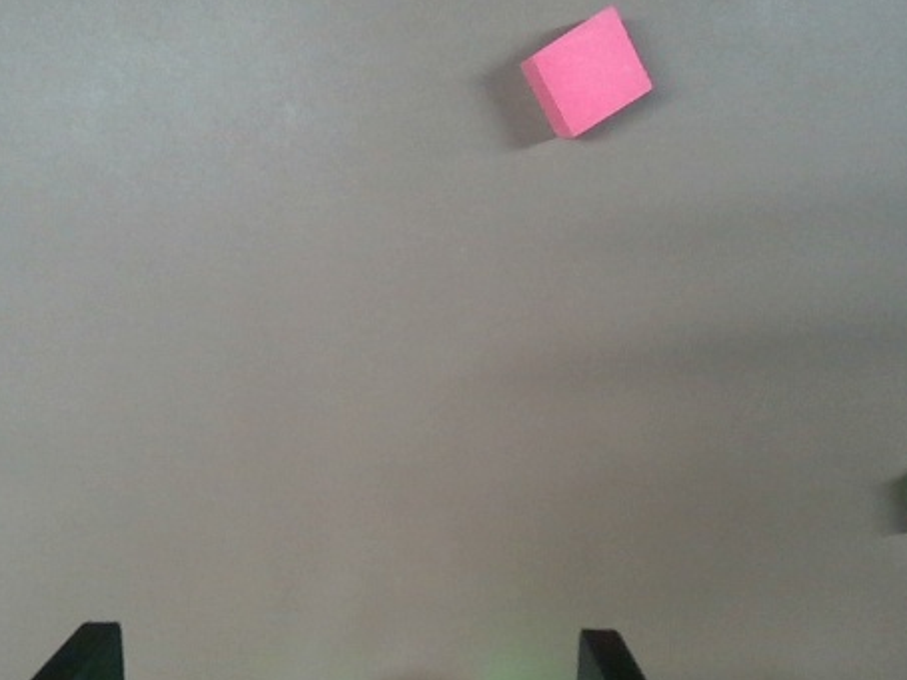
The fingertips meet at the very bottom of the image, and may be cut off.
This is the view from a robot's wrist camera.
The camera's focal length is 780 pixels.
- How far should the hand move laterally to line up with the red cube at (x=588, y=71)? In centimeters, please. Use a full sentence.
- I need to move sideways to line up with the red cube at (x=588, y=71), and the move is 13.2 cm right.
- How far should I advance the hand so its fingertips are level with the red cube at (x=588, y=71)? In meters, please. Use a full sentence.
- Along where the gripper points, the separation between its tips and the red cube at (x=588, y=71) is 0.360 m.
